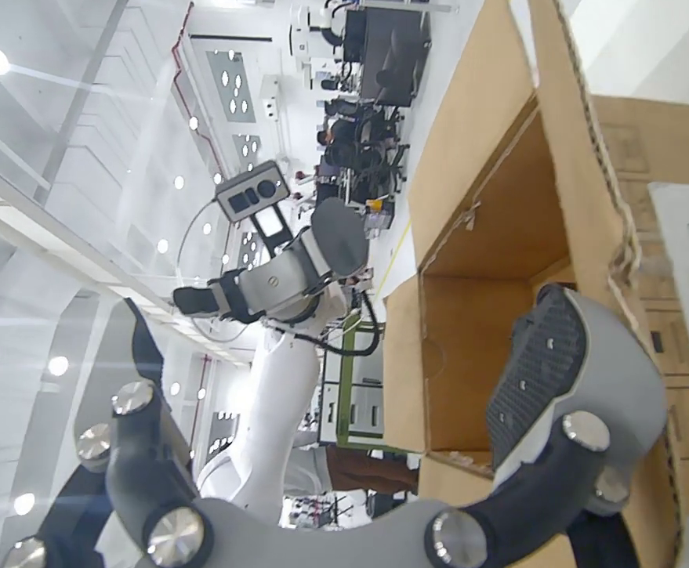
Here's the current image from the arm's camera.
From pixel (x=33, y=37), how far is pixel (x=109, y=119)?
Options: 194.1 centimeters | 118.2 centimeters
118.2 centimeters

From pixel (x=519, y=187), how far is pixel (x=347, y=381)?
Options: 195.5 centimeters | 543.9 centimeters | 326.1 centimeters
195.5 centimeters

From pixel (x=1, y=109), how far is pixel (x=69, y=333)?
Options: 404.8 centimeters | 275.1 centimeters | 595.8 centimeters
275.1 centimeters

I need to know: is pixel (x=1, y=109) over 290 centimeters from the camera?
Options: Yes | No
Yes

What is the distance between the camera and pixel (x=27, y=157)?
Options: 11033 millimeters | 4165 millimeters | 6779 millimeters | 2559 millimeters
4165 millimeters

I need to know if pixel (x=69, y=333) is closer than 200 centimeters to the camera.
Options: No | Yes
No

